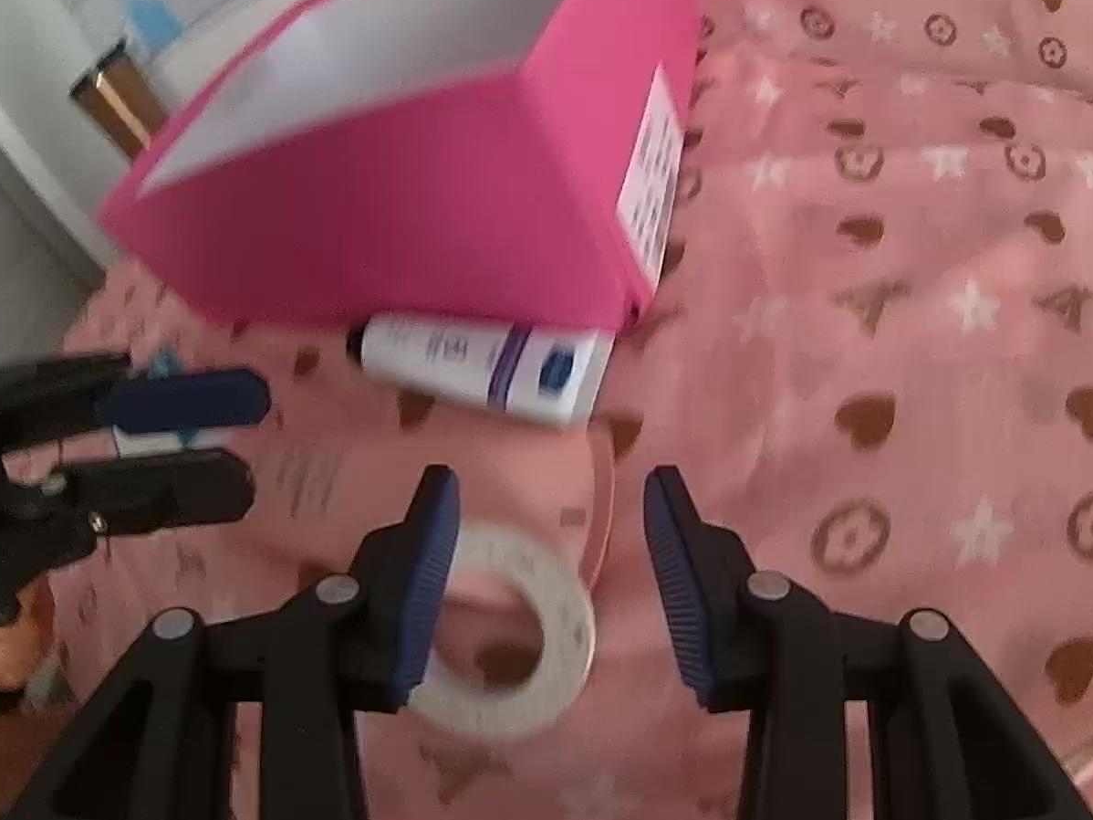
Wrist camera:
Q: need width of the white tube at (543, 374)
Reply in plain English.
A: Around 2.9 centimetres across.
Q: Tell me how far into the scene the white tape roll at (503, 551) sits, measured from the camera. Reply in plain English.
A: I'd say 15.4 centimetres.
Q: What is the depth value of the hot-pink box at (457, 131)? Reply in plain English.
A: Estimated at 13.1 centimetres.
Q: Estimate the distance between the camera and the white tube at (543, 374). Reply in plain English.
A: Approximately 18.4 centimetres.
